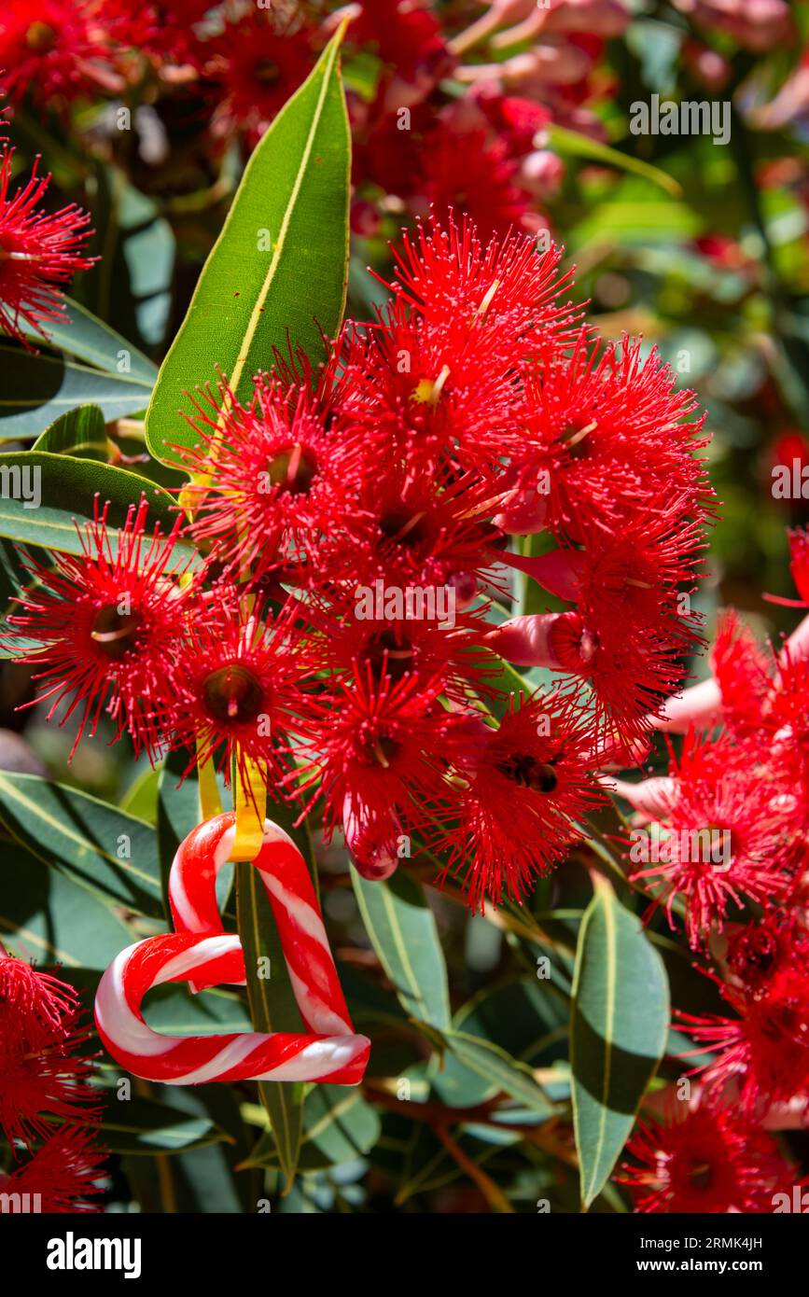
Estimate depth: the candy cane ornament. Use inches.
=> about 18.0 in
Is it the glossy green leaf seen at (267, 258) or the point at (409, 77) that's farther from the camera?
=> the point at (409, 77)
distance from camera to the point at (405, 696)? Use inches.
=> about 16.7 in
The red eucalyptus flower seen at (519, 798) is how far from the camera? Use inches.
=> about 17.6 in
From this vantage point, how far off is the point at (446, 658)? Use inches.
=> about 17.1 in
I want to know how far the point at (424, 494) is from the camera. Use inches.
=> about 16.9 in
